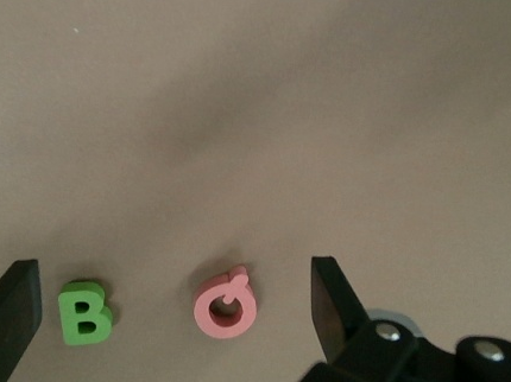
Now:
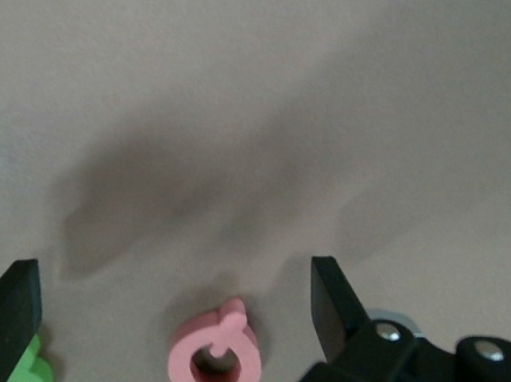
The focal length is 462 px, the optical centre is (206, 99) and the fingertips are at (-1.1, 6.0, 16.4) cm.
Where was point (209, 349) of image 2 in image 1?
[222, 298]
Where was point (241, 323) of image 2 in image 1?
[244, 281]
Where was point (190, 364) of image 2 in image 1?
[209, 309]
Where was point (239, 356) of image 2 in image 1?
[242, 303]
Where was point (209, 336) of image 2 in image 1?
[222, 290]
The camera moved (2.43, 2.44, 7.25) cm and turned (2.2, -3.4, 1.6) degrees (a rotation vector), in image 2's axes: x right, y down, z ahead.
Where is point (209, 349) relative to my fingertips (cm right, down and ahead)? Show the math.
Match in image 1: (222, 298)
Lens distortion: small
With the camera's turn undone = (222, 298) rotated by (-2.2, 3.4, -1.6) degrees = (256, 319)
Parallax in x = 256 − 209 = 47 px
Pixels from centre = 256 − 206 = 50 px
Depth = (focal length × move right − pixels from centre × move ahead) / parallax = (462 × 2.43 − 50 × 7.25) / 47 = (1122.66 − 362.5) / 47 = 760.16 / 47 = 16.2 cm
Right of the camera = (x − centre x) × depth / focal length = (209 − 206) × 16.2 / 462 = 0.1 cm
Down from the camera = (y − centre y) × depth / focal length = (349 − 99) × 16.2 / 462 = 8.8 cm
Offset = (right, down, depth) − fingertips = (0.1, 8.8, 16.2) − (-1.1, 6.0, 16.4) = (1.2, 2.8, -0.2) cm
Between the fingers? no
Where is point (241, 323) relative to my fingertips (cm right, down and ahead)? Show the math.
Match in image 1: (244, 281)
Lens distortion: small
With the camera's turn undone = (244, 281) rotated by (-2.2, 3.4, -1.6) degrees = (278, 302)
Parallax in x = 278 − 241 = 37 px
Pixels from centre = 278 − 206 = 72 px
Depth = (focal length × move right − pixels from centre × move ahead) / parallax = (462 × 2.43 − 72 × 7.25) / 37 = (1122.66 − 522) / 37 = 600.66 / 37 = 16.2 cm
Right of the camera = (x − centre x) × depth / focal length = (241 − 206) × 16.2 / 462 = 1.2 cm
Down from the camera = (y − centre y) × depth / focal length = (323 − 99) × 16.2 / 462 = 7.9 cm
Offset = (right, down, depth) − fingertips = (1.2, 7.9, 16.2) − (-1.1, 6.0, 16.4) = (2.3, 1.9, -0.2) cm
Between the fingers? no
